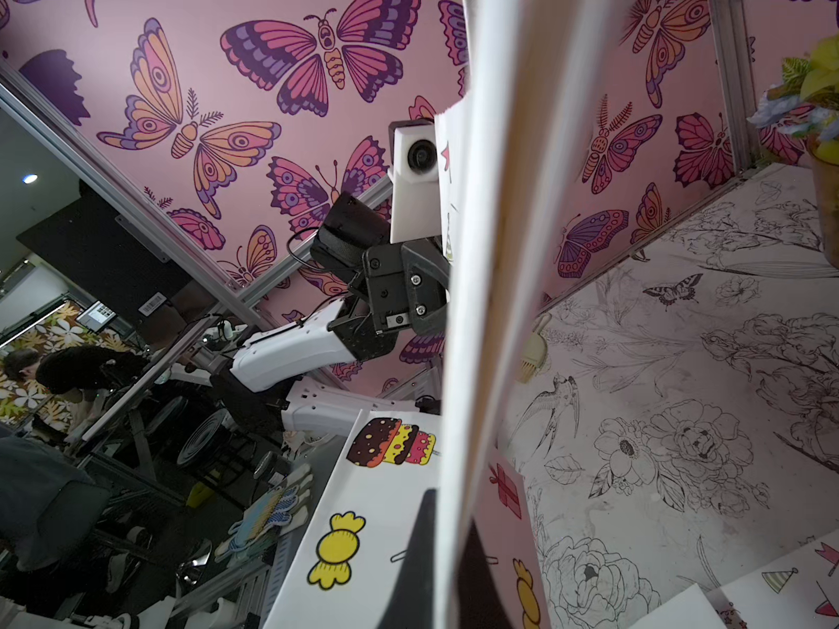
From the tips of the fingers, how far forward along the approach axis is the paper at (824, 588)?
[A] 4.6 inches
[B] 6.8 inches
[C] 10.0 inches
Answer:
[A]
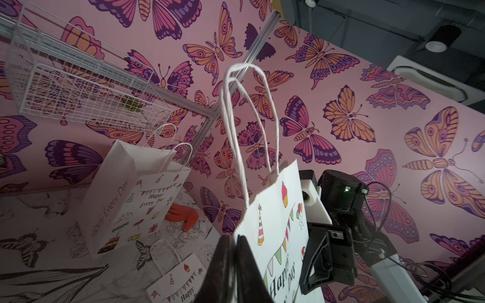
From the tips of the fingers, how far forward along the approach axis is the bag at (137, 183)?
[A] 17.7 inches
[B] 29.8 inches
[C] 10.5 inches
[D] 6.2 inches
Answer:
[C]
